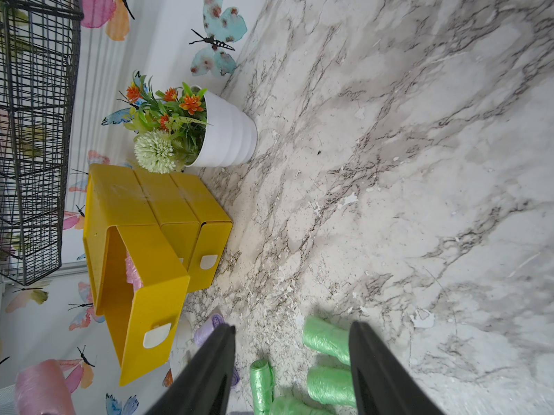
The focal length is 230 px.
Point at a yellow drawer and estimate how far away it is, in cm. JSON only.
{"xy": [142, 314], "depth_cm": 30.5}
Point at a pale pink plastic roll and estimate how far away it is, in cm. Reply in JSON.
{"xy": [42, 396], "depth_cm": 26.3}
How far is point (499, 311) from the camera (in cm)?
21.8
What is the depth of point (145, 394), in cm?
74.6
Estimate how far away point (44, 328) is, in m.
0.695
